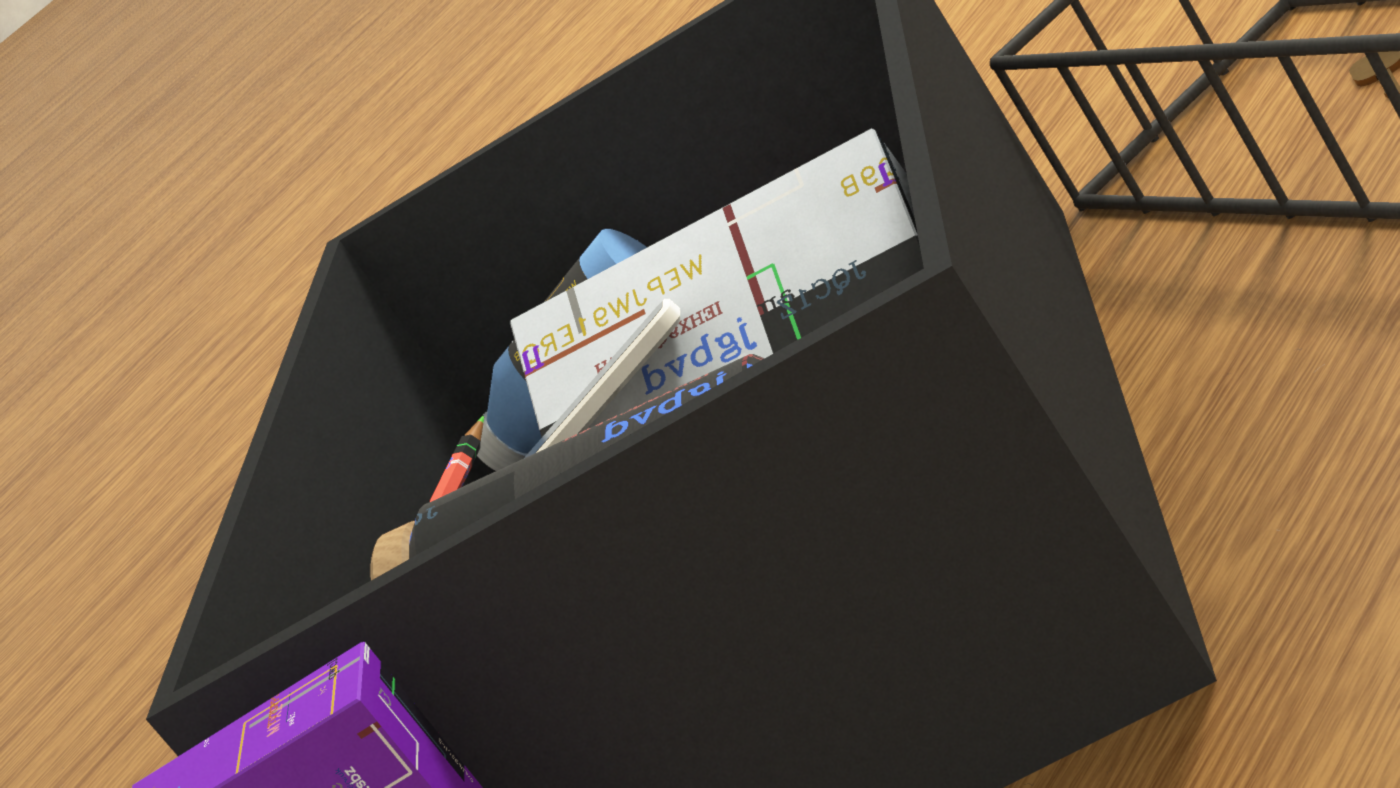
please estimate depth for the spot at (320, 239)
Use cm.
188.0
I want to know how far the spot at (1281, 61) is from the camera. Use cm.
93.8
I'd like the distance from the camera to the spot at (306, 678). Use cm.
74.8
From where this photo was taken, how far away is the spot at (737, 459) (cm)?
74.9
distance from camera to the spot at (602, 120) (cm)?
111.4
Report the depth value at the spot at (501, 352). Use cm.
116.6
